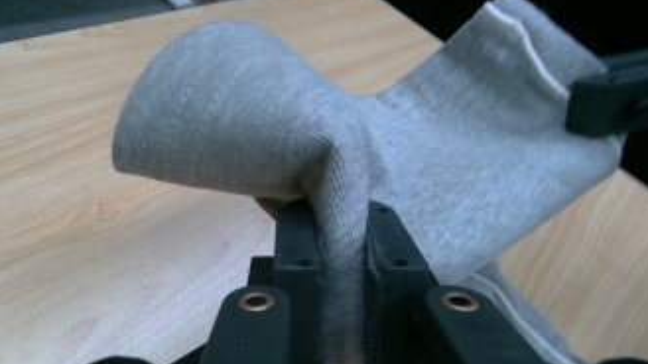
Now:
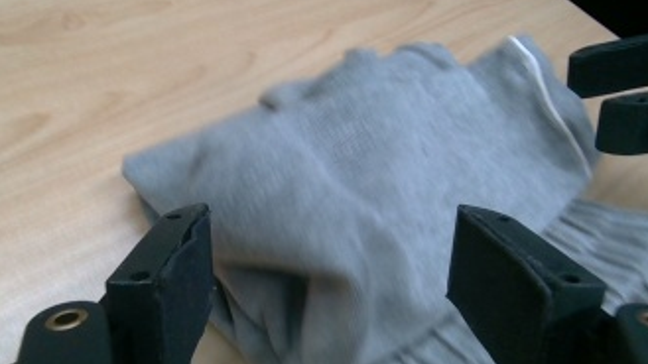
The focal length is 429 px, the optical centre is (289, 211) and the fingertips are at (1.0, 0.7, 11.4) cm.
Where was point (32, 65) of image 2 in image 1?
[77, 267]
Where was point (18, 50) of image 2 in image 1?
[62, 251]
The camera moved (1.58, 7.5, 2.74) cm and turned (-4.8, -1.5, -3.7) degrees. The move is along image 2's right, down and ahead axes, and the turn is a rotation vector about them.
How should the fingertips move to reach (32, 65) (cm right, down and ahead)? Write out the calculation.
Same point in image 1: (77, 267)
Lens distortion: small
With the camera's turn undone = (77, 267) rotated by (4.8, 1.5, 3.7) degrees = (90, 217)
Parallax in y = 217 - 65 = 152 px
Pixels from centre = 217 - 211 = 6 px
Depth = (focal length * move down - pixels from centre * move ahead) / parallax = (429 * 7.5 - 6 * 2.74) / 152 = (3217.5 - 16.44) / 152 = 3201.06 / 152 = 21.1 cm
Right of the camera ≈ -12.8 cm
Down from the camera ≈ -7.2 cm
Offset = (right, down, depth) - fingertips = (-12.8, -7.2, 21.1) - (1.0, 0.7, 11.4) = (-13.8, -7.9, 9.7) cm
Would closing now pinch that exact spot? no
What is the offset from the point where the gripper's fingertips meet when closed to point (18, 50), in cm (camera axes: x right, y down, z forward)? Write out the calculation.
Same point in image 1: (62, 251)
Lens distortion: small
With the camera's turn undone = (62, 251) rotated by (4.8, 1.5, 3.7) degrees = (76, 201)
Parallax in y = 201 - 50 = 151 px
Pixels from centre = 201 - 211 = -10 px
Depth = (focal length * move down - pixels from centre * move ahead) / parallax = (429 * 7.5 - (-10) * 2.74) / 151 = (3217.5 - (-27.4)) / 151 = 3244.9 / 151 = 21.5 cm
Right of the camera ≈ -13.7 cm
Down from the camera ≈ -8.2 cm
Offset = (right, down, depth) - fingertips = (-13.7, -8.2, 21.5) - (1.0, 0.7, 11.4) = (-14.7, -8.9, 10.1) cm
Would closing now pinch that exact spot? no
